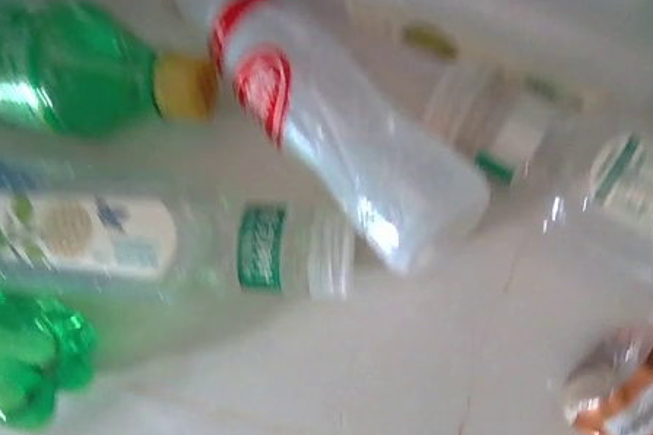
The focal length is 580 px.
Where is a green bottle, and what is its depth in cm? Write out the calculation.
Position in the image: (53, 64)
Edges: (73, 133), (85, 4)
Span in pixels = sqrt((85 - 73)^2 + (133 - 4)^2) = 130 px
Actual span: about 5.6 cm
Depth = focal length * actual span / span in pixels = 580 * 5.6 / 130 = 25.0 cm
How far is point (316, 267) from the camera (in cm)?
25.2
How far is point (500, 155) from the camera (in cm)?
24.4
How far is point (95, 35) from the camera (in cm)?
24.8
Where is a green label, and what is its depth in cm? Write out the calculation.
Position in the image: (260, 228)
Edges: (258, 288), (263, 207)
Span in pixels = sqrt((263 - 258)^2 + (288 - 207)^2) = 81 px
Actual span: about 3.6 cm
Depth = focal length * actual span / span in pixels = 580 * 3.6 / 81 = 25.8 cm
